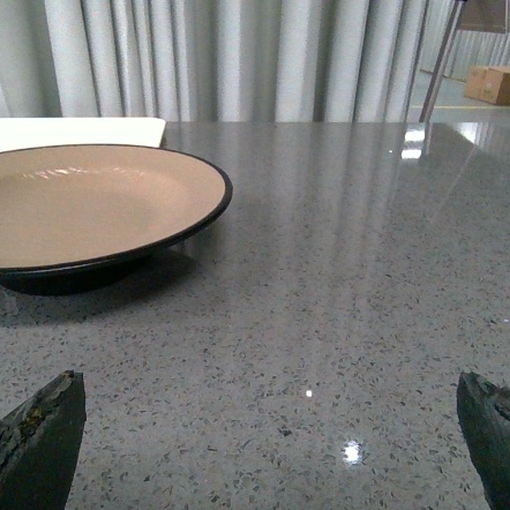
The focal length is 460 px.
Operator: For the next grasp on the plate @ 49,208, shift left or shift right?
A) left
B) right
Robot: A)
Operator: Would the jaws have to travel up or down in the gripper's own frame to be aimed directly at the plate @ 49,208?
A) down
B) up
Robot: A)
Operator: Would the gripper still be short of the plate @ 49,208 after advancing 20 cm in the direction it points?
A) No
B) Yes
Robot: B)
